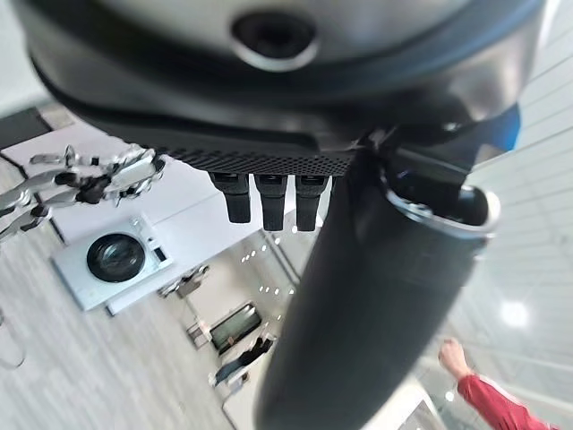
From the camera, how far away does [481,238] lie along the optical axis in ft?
0.212

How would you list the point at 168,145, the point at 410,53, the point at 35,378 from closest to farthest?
the point at 410,53
the point at 168,145
the point at 35,378

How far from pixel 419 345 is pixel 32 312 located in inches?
78.46

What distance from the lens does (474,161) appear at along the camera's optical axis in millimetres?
62

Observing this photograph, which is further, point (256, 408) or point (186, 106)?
point (256, 408)

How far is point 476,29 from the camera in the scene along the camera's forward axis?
4.5 cm

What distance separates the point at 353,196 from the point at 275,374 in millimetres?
63

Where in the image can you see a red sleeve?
(488,403)

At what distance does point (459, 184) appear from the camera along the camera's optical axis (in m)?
0.064

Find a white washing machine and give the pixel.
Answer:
(112, 261)

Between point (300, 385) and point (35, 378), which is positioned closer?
point (300, 385)

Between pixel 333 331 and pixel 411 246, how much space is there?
0.107 ft

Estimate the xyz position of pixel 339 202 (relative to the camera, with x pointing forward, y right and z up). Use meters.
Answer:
(0.071, 0.011, 0.006)

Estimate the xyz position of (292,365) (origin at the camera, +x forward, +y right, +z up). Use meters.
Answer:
(0.083, -0.002, -0.043)

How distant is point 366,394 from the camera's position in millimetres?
81

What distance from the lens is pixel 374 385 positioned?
81 mm

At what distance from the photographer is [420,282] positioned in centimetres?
6.7

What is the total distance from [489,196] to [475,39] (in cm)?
3.6

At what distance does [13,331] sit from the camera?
4.034ft
